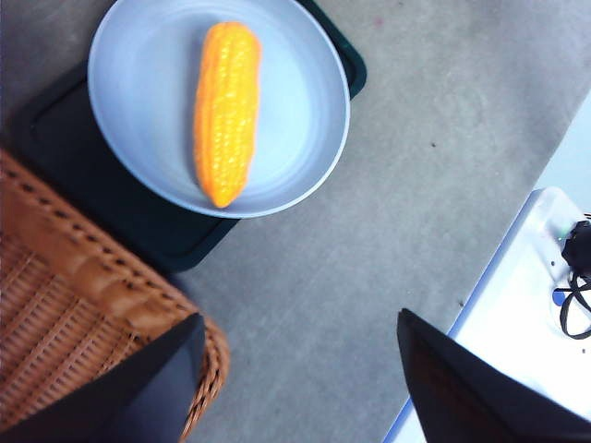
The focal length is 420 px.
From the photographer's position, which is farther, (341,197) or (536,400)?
(341,197)

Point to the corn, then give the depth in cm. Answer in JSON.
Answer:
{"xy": [225, 111], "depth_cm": 30.5}

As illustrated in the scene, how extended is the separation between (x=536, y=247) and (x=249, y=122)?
34.7cm

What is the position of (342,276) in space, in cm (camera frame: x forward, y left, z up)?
(37.8, -3.6, -4.9)

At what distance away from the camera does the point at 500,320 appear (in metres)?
0.432

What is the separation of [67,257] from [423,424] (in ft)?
0.786

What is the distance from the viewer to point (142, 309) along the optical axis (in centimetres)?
27.3

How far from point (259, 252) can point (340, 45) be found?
212 millimetres

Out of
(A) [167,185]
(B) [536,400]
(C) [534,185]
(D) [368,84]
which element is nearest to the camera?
(B) [536,400]

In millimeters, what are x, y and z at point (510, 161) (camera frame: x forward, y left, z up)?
(467, -230, 68)

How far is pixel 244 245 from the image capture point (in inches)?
13.70

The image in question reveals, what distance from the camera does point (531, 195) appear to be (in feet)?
1.565

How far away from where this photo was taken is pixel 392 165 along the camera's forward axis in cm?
41.1

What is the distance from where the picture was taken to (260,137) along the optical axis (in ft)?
1.173

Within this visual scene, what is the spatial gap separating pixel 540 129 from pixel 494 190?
10.8cm

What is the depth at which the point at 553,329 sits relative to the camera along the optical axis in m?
0.456

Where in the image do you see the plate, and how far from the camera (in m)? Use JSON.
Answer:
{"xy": [305, 111], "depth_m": 0.374}

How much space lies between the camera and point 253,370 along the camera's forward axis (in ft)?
1.117

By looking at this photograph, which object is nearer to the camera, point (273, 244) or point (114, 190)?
point (114, 190)
